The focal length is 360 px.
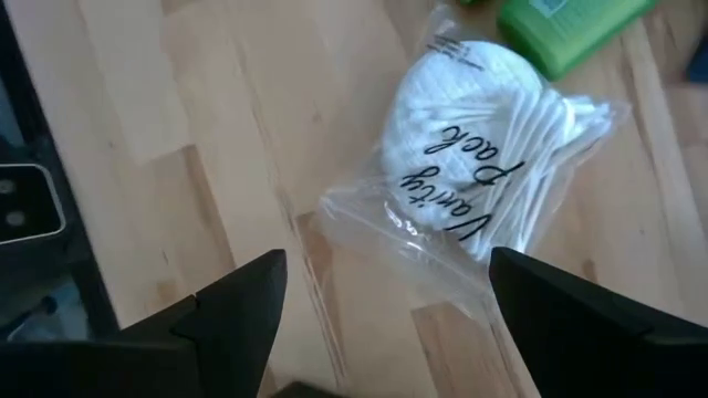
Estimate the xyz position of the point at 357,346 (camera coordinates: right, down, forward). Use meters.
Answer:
(-0.002, 0.079, 0.194)

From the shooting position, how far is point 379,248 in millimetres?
185

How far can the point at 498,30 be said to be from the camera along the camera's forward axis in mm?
160

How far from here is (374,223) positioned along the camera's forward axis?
18.4cm

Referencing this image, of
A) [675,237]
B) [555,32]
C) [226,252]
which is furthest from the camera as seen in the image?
[226,252]

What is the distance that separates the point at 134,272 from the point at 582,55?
25.9 centimetres

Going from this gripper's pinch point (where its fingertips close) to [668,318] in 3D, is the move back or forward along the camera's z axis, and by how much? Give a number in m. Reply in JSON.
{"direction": "back", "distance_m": 0.046}

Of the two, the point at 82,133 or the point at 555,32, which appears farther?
the point at 82,133

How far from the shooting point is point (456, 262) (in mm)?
177

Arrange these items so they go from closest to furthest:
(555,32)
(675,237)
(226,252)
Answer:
1. (555,32)
2. (675,237)
3. (226,252)

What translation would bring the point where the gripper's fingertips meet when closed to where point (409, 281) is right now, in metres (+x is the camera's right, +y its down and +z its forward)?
(0.015, 0.023, 0.074)

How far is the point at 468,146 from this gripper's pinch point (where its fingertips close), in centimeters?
6.6

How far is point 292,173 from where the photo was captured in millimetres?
190

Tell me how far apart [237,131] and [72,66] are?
117 millimetres

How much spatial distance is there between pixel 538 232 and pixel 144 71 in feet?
0.746

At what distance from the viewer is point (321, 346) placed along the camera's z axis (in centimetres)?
19.8

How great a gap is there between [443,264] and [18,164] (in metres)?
0.240

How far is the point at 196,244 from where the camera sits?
0.207 m

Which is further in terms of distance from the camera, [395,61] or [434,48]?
[395,61]

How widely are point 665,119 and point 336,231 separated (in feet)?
0.511

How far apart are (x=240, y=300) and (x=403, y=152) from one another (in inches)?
3.99

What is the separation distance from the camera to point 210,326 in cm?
6.2

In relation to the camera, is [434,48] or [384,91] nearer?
[434,48]

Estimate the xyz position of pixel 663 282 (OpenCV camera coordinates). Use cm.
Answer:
(13.5, 3.7, 15.8)

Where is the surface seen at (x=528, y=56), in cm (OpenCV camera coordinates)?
(6.9, -5.9, 14.6)

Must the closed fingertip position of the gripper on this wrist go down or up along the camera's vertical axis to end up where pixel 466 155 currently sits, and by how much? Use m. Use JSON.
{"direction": "up", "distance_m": 0.037}

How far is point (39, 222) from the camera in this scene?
0.199 meters
